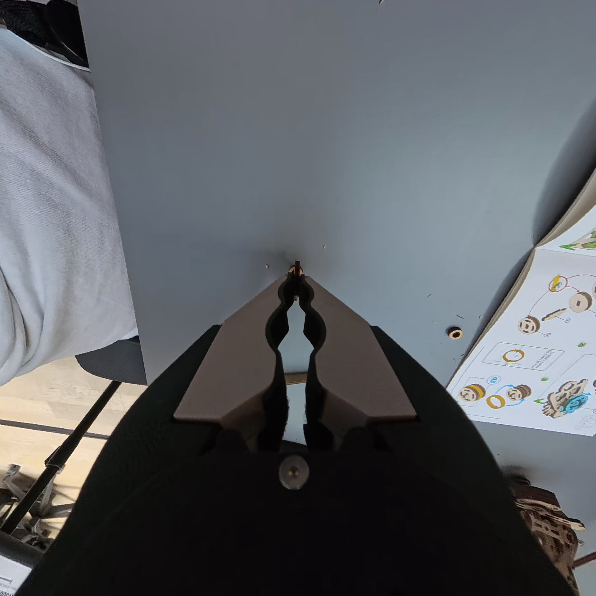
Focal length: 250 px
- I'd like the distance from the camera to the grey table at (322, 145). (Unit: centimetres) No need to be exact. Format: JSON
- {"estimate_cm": 12}
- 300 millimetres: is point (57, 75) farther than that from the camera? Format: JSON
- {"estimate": false}
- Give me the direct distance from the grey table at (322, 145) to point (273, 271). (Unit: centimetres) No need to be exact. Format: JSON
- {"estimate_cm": 8}
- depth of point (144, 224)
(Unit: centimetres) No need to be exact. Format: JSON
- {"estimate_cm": 15}
